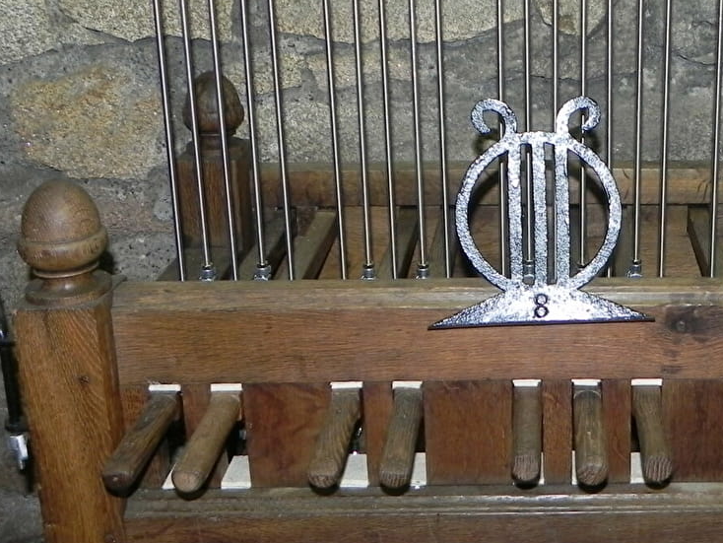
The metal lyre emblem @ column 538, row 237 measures 0.16 meters across.
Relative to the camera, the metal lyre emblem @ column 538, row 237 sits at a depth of 1.30 meters.
